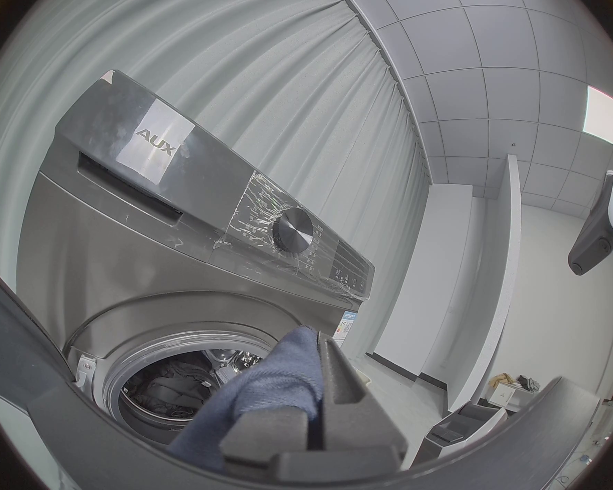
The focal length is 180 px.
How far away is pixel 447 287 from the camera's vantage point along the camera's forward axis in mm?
2045

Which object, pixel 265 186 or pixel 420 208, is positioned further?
pixel 420 208

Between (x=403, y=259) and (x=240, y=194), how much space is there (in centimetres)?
244.1

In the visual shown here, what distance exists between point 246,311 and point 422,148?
9.595 feet

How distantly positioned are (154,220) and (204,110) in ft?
2.290

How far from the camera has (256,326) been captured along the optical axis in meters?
0.249

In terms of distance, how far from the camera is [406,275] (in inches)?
95.36

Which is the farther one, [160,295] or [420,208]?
[420,208]

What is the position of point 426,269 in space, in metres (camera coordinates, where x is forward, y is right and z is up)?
(2.283, 1.742, -0.367)

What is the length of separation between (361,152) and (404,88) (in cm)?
122.9

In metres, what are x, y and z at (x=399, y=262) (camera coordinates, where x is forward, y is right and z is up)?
(2.091, 1.163, -0.220)

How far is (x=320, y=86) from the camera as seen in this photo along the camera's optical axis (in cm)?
83.7

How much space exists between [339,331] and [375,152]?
1384 millimetres

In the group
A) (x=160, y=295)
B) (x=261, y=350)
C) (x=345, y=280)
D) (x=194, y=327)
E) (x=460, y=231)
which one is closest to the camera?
(x=160, y=295)

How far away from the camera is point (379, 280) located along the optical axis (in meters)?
1.768

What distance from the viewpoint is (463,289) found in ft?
6.447

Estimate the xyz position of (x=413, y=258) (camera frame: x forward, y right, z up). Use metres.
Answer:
(2.442, 1.610, -0.212)

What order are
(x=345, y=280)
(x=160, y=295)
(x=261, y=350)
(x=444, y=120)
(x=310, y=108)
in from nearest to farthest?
(x=160, y=295) → (x=261, y=350) → (x=345, y=280) → (x=310, y=108) → (x=444, y=120)

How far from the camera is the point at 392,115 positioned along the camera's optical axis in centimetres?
140.5

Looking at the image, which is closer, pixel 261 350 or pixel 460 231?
pixel 261 350

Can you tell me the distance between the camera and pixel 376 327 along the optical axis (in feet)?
6.743

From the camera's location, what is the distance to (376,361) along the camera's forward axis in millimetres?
2102

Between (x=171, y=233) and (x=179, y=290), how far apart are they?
0.206 ft
